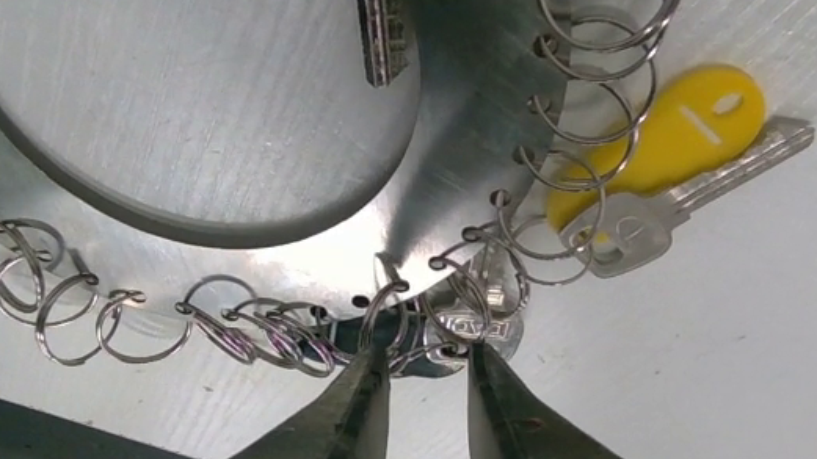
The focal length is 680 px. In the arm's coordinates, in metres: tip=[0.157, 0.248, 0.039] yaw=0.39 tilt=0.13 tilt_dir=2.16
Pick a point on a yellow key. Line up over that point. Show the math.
Yellow key: pixel (676, 133)
Going straight down, the gripper lands at: (428, 301)
Gap right in the image ≈ 0.048 m
Gap up in the image ≈ 0.044 m
Image right, in the arm's axes = (cos(yaw), sin(yaw)) = (cos(0.39), sin(0.39)) = (0.925, 0.380)
Image up, in the arm's axes = (-sin(yaw), cos(yaw)) = (-0.380, 0.925)
Move = gap right * image right + gap up * image up = 0.048 * (0.925, 0.380) + 0.044 * (-0.380, 0.925) = (0.028, 0.059) m
Target = tip + move = (0.157, 0.248) + (0.028, 0.059) = (0.185, 0.307) m
Length of the move = sqrt(0.028^2 + 0.059^2) = 0.065 m
Lined up already (within 0.02 m)? 0.065 >= 0.02, so no
